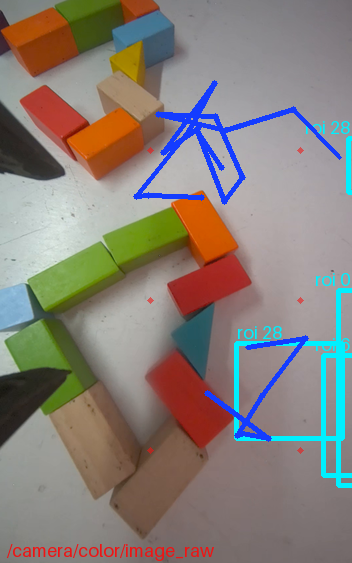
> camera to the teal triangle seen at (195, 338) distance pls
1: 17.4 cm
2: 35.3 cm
1
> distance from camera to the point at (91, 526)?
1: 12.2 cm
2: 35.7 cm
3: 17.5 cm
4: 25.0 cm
3
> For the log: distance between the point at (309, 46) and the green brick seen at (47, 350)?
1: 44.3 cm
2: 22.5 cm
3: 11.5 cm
1
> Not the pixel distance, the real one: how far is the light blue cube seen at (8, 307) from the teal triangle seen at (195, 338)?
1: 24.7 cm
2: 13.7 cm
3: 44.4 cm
2
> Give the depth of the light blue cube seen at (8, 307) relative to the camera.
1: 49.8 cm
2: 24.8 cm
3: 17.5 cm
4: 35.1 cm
3
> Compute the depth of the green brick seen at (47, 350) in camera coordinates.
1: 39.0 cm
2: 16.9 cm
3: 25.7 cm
2
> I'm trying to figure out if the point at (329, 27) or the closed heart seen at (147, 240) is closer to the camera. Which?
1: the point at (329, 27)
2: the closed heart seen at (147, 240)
2
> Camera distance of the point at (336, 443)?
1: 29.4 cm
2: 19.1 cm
2
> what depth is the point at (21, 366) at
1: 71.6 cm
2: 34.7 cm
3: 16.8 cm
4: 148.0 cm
3
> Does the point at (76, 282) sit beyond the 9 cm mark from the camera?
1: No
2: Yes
2
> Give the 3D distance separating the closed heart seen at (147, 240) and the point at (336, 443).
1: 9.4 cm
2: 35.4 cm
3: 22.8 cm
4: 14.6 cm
3
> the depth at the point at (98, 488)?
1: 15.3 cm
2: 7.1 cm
1
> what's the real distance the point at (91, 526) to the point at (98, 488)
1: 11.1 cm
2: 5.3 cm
2
